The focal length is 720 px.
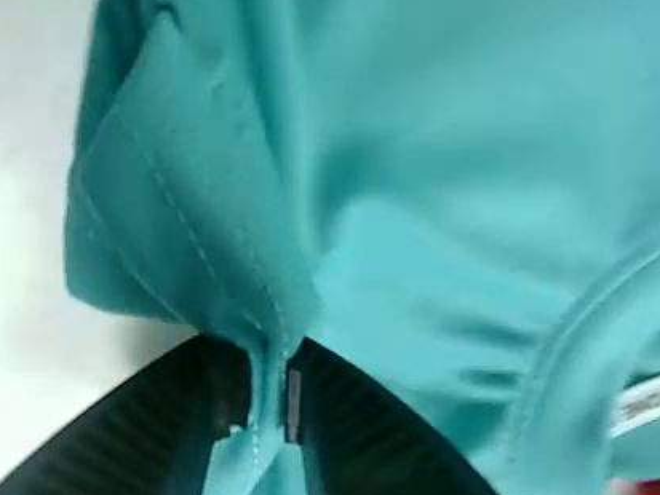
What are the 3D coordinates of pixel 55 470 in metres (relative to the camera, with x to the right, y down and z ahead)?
(-0.035, 0.029, 0.091)

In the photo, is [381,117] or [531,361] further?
[531,361]

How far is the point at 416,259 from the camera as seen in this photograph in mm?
160

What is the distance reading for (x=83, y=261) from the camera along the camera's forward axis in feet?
0.51

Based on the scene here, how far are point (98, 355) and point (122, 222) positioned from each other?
40 millimetres

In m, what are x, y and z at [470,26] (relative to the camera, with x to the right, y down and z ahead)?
(0.028, -0.045, 0.147)

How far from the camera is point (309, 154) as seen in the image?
0.493ft

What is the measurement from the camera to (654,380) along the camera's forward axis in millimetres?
180

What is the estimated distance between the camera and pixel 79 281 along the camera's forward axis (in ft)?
0.52

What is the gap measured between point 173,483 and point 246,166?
0.07 m

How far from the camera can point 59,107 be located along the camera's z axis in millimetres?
148

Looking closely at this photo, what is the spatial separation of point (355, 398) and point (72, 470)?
0.04 metres

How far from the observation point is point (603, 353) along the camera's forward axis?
0.575 feet

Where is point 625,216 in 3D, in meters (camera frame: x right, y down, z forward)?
(0.067, -0.007, 0.167)

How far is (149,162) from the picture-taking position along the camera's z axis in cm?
14.4

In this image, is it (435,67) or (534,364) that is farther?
(534,364)

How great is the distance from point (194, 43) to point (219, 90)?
0.01 metres

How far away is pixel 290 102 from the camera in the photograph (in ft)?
0.48

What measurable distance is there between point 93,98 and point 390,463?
95 mm

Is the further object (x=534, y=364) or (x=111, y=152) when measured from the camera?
(x=534, y=364)
